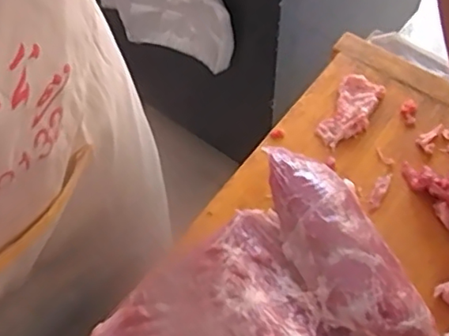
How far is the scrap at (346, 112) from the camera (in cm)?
52.9
